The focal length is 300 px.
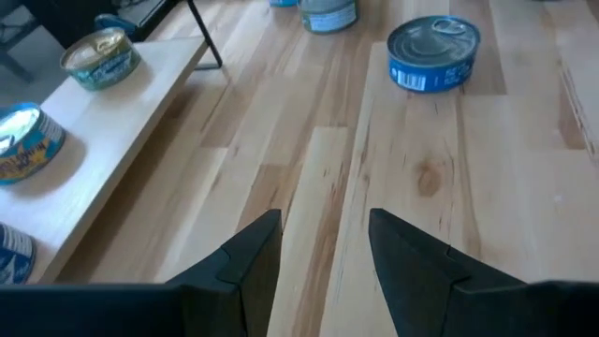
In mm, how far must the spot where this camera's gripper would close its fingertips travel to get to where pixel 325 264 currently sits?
124

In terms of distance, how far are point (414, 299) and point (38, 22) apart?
13.429 ft

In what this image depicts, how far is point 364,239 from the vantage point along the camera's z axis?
22.7 cm

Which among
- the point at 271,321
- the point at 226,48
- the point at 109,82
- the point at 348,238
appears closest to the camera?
the point at 271,321

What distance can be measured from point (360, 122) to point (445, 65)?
9.0 cm

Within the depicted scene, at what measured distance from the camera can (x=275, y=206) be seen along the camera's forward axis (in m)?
0.263

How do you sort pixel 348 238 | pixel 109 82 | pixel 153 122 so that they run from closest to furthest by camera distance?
pixel 348 238 → pixel 153 122 → pixel 109 82

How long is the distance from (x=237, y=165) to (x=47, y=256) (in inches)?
6.59

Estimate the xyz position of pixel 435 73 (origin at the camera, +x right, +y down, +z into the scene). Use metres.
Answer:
(0.125, -0.091, 0.280)

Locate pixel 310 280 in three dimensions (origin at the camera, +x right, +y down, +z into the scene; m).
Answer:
(0.006, 0.079, 0.218)

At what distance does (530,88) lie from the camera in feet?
0.895

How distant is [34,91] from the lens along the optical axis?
8.308 ft

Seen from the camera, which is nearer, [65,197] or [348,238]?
[348,238]

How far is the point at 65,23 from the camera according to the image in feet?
8.857

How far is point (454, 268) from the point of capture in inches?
2.52

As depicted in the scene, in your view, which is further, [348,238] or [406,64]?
[406,64]

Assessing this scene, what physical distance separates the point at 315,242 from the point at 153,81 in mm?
273

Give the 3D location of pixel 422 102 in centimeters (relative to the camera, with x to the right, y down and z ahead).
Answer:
(11.8, -6.7, 29.4)

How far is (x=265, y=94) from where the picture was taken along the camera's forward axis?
362 millimetres

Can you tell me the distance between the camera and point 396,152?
26.6 centimetres

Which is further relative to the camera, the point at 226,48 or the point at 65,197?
the point at 226,48

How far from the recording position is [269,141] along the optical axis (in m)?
0.313

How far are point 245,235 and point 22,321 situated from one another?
50mm

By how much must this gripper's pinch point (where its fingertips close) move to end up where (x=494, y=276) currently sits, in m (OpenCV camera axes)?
(0.029, 0.002, -0.049)

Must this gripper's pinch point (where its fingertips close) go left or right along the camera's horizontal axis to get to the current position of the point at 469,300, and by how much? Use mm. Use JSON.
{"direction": "right", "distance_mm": 20}

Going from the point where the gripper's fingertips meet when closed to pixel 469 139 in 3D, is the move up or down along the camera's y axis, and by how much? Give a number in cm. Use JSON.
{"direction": "up", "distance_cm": 4.7}
